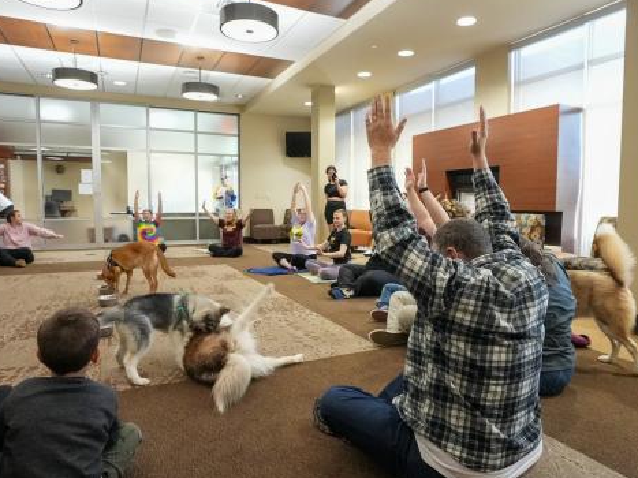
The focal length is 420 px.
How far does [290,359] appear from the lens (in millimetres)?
2603

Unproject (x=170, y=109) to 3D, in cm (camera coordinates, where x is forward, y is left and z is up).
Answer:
(1103, 378, 329)

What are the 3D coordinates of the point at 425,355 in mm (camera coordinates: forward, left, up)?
(1253, -320, -350)

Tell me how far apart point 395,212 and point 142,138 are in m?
10.9

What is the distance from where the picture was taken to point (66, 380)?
1180 millimetres

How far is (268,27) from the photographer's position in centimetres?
509

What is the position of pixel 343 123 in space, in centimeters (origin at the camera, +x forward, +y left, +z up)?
(1114, -66, 302)

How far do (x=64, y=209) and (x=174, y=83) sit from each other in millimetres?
4008

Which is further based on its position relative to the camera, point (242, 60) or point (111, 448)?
point (242, 60)

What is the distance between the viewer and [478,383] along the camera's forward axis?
112cm

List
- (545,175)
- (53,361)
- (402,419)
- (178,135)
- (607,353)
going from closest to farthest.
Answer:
(53,361) → (402,419) → (607,353) → (545,175) → (178,135)

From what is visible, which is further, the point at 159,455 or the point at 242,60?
the point at 242,60

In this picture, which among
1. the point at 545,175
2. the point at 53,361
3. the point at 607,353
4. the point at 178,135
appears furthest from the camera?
the point at 178,135

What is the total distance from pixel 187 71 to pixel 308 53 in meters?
2.71

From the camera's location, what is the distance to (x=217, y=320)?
2295mm

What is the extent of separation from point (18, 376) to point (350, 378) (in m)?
1.84

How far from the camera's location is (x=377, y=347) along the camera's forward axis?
115 inches

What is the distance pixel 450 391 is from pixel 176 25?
265 inches

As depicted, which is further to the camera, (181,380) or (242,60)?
(242,60)

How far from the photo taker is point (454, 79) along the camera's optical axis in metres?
7.55

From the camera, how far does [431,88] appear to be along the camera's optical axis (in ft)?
26.6

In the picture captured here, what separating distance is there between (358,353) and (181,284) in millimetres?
3062

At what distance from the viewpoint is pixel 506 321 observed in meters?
1.07
